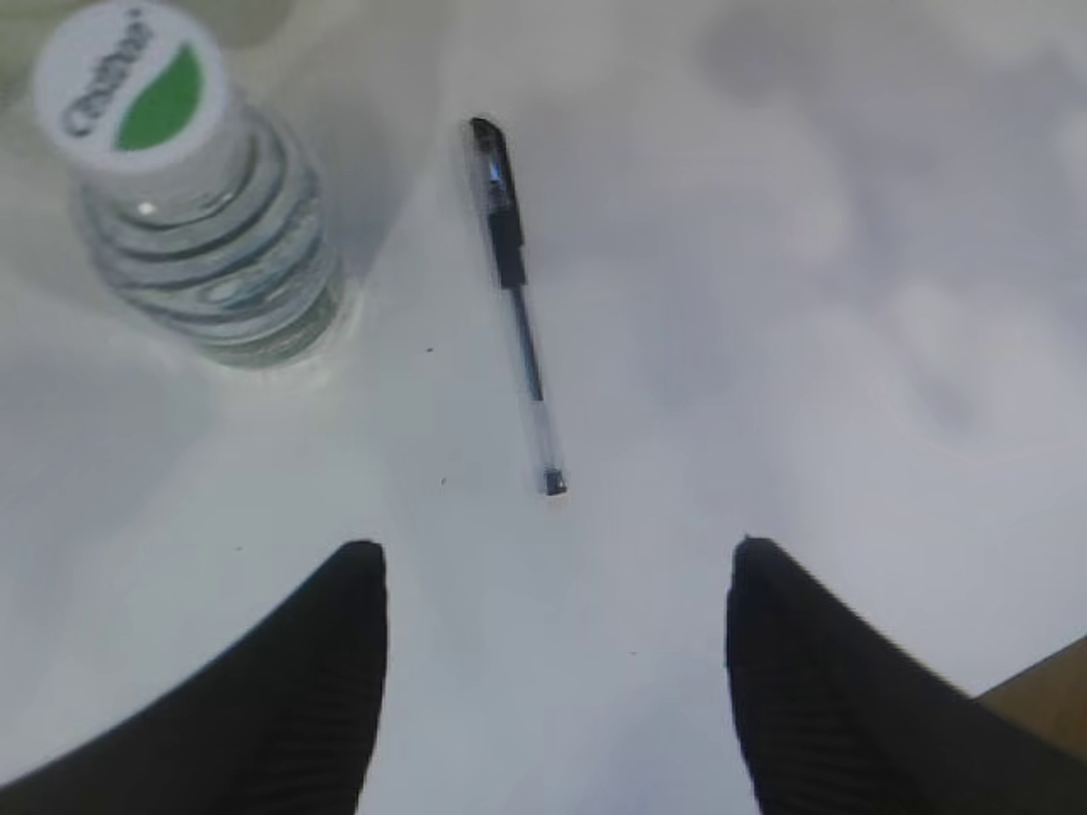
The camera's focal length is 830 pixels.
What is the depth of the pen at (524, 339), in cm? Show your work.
Physical size ≈ 15.4 cm
Edges: (485, 119), (553, 495)
Size in pixels = √((553 - 485)² + (495 - 119)²) = 382 px
Depth = focal length × physical size / size in pixels = 830 × 15.4 / 382 = 33.5 cm
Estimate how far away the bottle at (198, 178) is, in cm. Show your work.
Physical size ≈ 5.1 cm
Edges: (81, 226), (295, 140)
Size in pixels = √((295 - 81)² + (226 - 140)²) = 231 px
Depth = focal length × physical size / size in pixels = 830 × 5.1 / 231 = 18.3 cm
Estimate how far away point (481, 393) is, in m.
0.33
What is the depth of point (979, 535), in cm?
36.9
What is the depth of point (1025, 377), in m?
0.38
